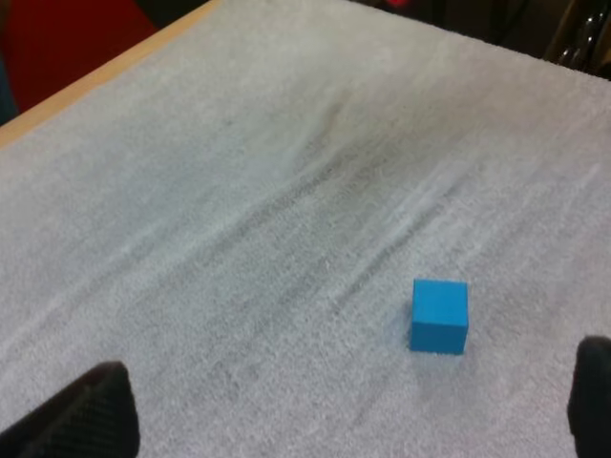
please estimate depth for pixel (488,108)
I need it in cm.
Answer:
62.5 cm, roughly.
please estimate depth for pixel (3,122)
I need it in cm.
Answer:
75.4 cm, roughly.
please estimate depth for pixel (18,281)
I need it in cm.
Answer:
52.1 cm, roughly.
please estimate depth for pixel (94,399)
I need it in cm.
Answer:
8.4 cm, roughly.
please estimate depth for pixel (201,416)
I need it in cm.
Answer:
42.1 cm, roughly.
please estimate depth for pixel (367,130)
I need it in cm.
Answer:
61.9 cm, roughly.
